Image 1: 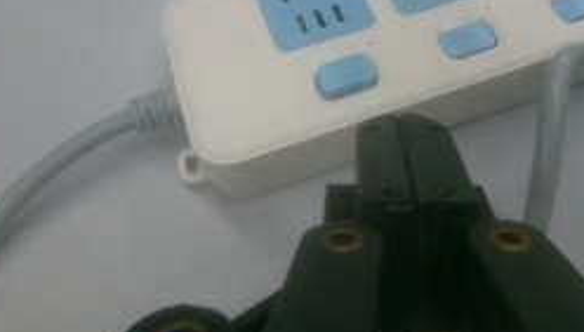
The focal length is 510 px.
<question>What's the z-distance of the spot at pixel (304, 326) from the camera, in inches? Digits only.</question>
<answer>2.3</answer>
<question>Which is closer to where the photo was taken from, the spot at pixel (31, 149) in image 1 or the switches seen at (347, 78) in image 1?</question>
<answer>switches seen at (347, 78) in image 1</answer>
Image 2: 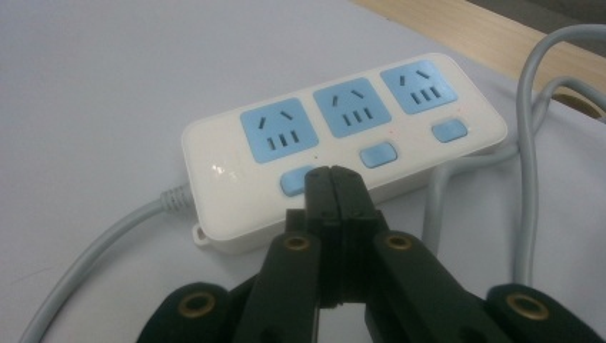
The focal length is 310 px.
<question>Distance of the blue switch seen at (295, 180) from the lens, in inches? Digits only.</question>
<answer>5.9</answer>
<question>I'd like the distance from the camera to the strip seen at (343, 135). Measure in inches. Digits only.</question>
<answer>6.4</answer>
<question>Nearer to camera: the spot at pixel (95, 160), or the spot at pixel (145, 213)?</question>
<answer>spot at pixel (145, 213)</answer>
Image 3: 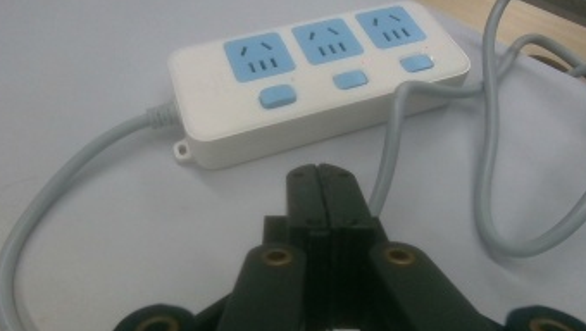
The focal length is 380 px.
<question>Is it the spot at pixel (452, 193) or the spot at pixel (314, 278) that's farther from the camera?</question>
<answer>spot at pixel (452, 193)</answer>
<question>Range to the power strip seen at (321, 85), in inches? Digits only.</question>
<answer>8.0</answer>
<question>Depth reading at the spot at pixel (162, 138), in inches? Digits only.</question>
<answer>8.5</answer>
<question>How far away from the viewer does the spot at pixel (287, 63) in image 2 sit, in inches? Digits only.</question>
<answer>9.0</answer>
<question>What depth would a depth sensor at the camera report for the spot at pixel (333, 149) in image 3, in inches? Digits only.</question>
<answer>8.6</answer>
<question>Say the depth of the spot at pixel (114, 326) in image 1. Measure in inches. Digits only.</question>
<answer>6.5</answer>
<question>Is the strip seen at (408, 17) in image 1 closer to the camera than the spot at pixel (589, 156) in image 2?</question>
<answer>Yes.</answer>
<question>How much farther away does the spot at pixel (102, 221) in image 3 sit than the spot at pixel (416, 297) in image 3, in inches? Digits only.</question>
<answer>5.0</answer>
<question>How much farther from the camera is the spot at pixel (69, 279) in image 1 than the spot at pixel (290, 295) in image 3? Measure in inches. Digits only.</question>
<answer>4.4</answer>
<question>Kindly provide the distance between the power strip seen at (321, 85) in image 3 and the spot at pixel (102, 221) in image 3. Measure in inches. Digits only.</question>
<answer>5.3</answer>
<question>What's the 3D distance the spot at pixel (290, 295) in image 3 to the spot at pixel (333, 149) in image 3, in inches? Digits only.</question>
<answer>6.3</answer>
